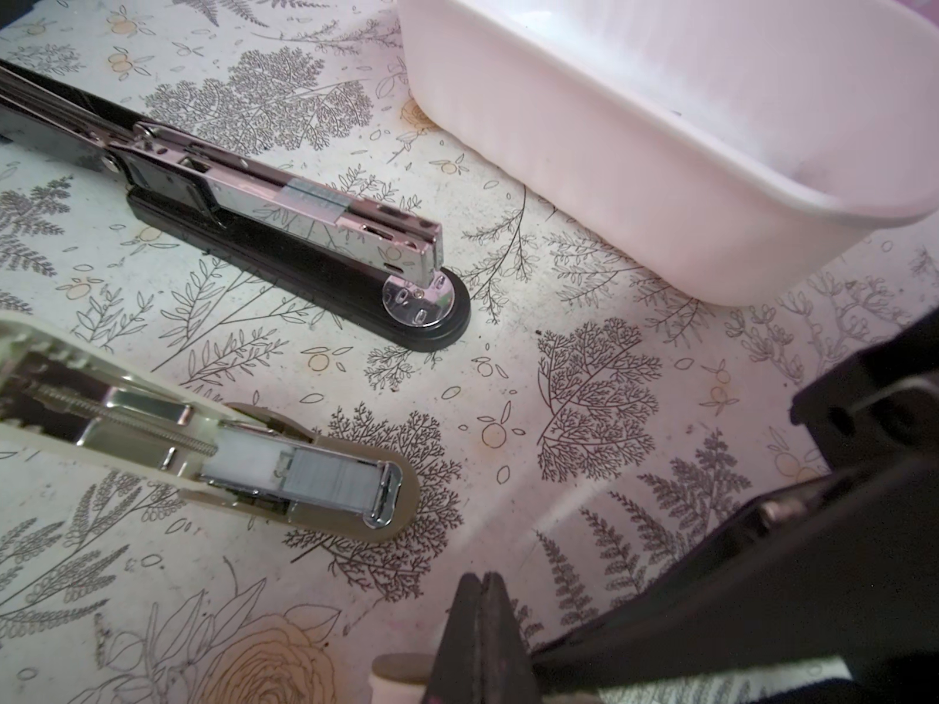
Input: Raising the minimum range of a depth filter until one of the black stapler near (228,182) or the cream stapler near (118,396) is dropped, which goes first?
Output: the cream stapler
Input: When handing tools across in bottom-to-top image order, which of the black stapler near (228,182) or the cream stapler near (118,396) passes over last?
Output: the black stapler
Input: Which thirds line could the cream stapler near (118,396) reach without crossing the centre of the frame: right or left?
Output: left
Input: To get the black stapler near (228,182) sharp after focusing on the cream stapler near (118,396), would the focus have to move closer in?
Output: no
